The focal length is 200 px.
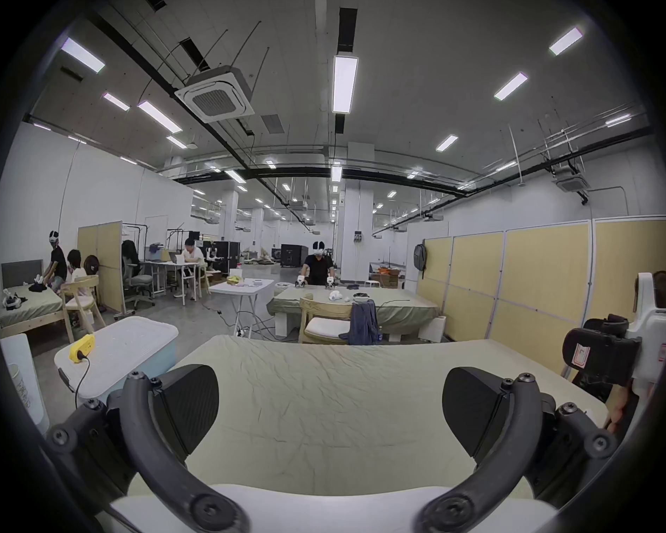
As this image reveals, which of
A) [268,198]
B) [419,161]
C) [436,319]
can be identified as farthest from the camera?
[268,198]

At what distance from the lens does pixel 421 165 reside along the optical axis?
7.251 m

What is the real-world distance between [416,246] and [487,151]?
19.399 ft

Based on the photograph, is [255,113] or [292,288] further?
[255,113]

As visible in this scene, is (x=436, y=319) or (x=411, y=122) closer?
(x=436, y=319)

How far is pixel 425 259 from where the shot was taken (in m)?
3.233

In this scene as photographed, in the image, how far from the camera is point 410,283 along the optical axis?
383.9 cm

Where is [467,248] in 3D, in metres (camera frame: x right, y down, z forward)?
(1.669, -0.227, 2.131)

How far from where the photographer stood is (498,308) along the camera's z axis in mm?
1475

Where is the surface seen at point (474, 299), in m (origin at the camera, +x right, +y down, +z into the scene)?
(1.592, 0.373, 1.879)

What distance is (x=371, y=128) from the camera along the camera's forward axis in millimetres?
5620

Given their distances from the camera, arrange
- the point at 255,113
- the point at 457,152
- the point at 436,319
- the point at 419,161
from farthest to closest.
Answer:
the point at 419,161 > the point at 457,152 > the point at 255,113 > the point at 436,319

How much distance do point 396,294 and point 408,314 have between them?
0.640 metres

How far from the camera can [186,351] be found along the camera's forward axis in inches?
62.98

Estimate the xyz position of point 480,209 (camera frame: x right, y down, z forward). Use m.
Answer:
(6.319, -2.481, 6.884)

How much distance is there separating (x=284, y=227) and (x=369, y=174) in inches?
178.19

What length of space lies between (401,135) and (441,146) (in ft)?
5.034

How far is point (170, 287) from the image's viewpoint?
3.716m

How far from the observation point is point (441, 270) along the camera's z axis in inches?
106.62

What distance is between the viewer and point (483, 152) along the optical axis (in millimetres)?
5248

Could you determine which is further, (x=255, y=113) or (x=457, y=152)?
(x=457, y=152)

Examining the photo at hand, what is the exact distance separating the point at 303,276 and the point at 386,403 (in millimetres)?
2635

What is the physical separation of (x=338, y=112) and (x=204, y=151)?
22.067ft
